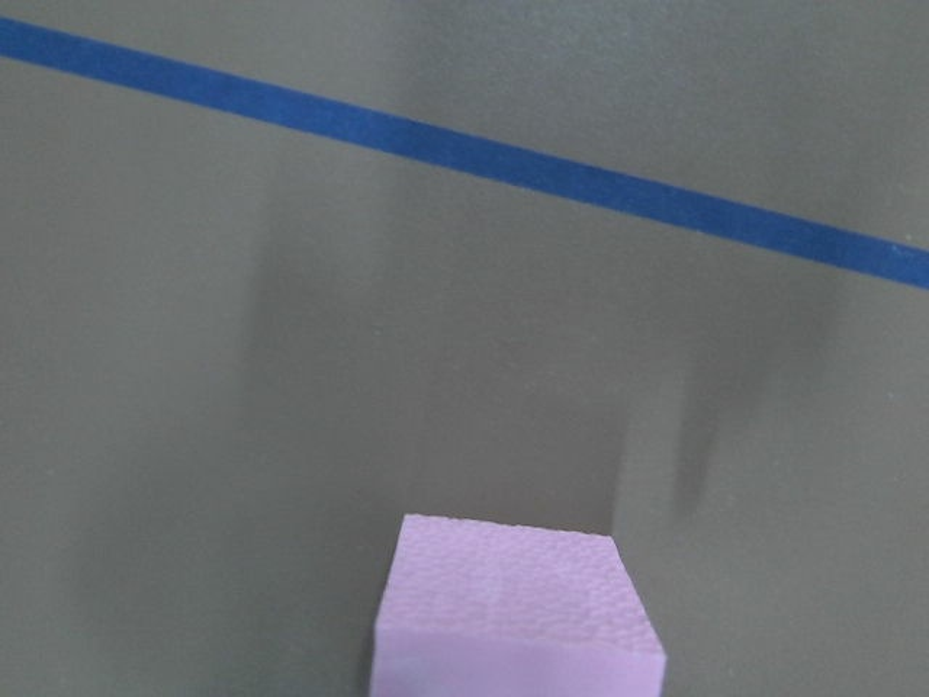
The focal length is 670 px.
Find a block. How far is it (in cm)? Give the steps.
Position in the image: (495, 610)
Endpoints: (381, 606), (642, 606)
Size in the image = 642 - 381 = 261 px
Actual size ≈ 5.8 cm
Distance = focal length · actual size / size in the image = 670 · 5.8 / 261 = 14.9 cm
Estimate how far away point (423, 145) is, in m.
0.182
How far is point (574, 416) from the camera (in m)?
0.192
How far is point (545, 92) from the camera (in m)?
0.179
